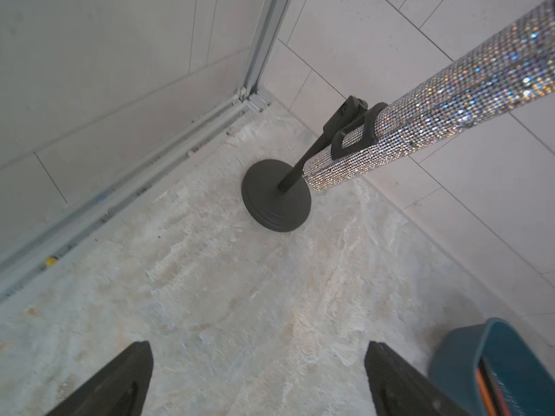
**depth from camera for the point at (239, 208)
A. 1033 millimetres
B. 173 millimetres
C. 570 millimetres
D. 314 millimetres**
D.

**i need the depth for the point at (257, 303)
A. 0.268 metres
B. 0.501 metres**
A.

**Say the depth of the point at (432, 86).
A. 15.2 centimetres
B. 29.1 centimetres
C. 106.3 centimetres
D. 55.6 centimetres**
A.

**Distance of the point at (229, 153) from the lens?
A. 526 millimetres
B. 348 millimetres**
B.

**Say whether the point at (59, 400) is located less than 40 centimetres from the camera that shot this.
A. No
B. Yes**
B.

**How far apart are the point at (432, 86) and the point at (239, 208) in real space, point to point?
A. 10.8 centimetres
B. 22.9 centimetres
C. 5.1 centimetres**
B.

